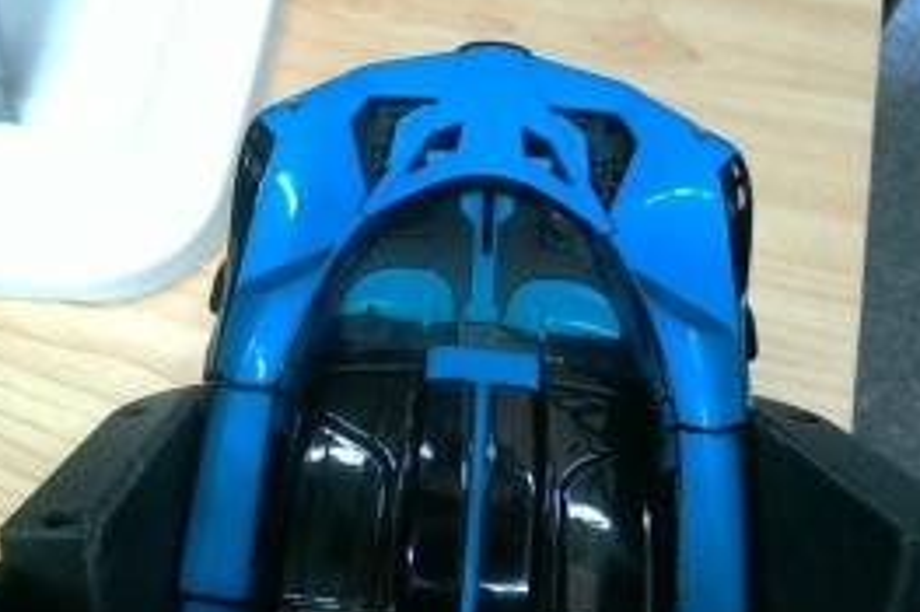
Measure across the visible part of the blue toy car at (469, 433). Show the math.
Physical size ≈ 6.0 cm
Endpoints: (204, 433), (739, 433)
Apparent size = 739 - 204 = 535 px
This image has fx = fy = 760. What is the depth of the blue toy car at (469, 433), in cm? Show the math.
Depth = focal length · physical size / apparent size = 760 · 6.0 / 535 = 8.5 cm
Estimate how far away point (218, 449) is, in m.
0.085
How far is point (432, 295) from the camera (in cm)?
9.2
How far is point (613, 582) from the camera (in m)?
0.082
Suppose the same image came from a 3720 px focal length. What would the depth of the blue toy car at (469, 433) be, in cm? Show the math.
Depth = focal length · physical size / apparent size = 3720 · 6.0 / 535 = 41.7 cm
